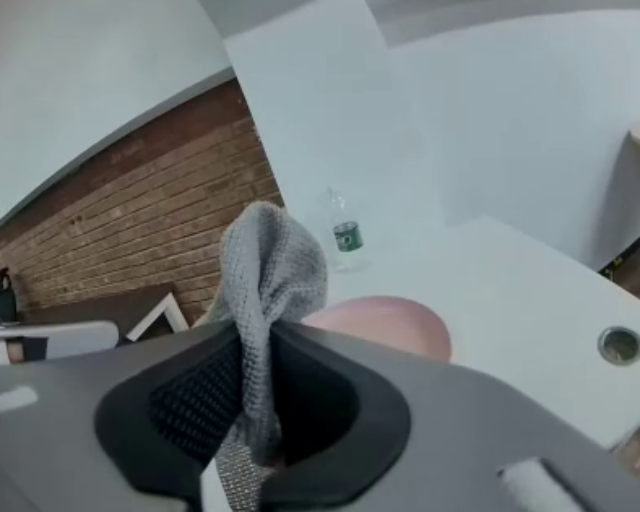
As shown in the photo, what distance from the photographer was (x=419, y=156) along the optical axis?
62.0 cm

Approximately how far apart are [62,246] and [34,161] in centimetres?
52.1

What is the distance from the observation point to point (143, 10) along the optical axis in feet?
1.37

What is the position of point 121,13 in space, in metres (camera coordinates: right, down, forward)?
(-0.666, -0.834, 0.404)

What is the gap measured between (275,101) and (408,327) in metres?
0.59

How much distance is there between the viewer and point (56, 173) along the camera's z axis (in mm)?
632

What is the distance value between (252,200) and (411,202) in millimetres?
535

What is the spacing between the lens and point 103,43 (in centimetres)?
44.1

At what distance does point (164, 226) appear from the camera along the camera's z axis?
2.895 feet

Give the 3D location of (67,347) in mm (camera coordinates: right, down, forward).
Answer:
(-168, 77, 117)

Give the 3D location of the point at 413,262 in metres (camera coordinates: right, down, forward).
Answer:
(0.224, 0.020, 0.602)

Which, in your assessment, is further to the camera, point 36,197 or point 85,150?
point 36,197

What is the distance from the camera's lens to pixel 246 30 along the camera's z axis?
465 mm

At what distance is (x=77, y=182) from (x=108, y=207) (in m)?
0.24

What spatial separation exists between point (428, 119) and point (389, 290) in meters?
0.61

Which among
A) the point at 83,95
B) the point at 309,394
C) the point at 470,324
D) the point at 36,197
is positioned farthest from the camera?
the point at 36,197

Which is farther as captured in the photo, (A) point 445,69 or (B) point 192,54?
(A) point 445,69

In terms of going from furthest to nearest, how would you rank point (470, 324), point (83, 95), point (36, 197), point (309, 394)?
point (36, 197), point (83, 95), point (470, 324), point (309, 394)

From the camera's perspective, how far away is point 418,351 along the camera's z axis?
0.36m

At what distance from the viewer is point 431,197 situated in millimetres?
662

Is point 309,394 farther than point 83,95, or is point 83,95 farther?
point 83,95

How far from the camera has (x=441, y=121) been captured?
0.76 metres
